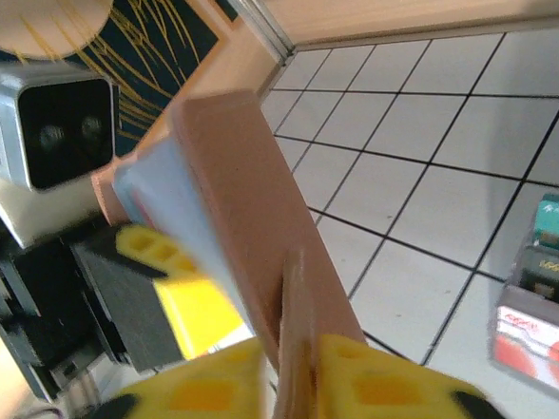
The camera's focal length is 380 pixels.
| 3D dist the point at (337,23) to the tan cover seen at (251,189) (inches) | 26.7 |
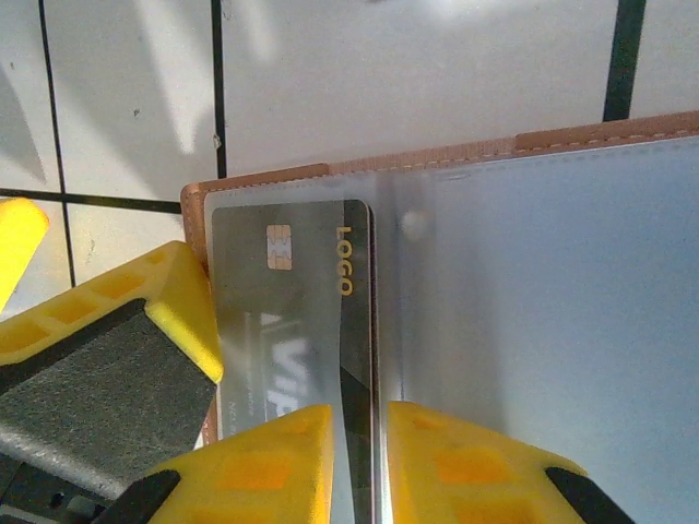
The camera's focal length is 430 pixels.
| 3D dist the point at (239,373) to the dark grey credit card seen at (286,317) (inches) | 1.0 |
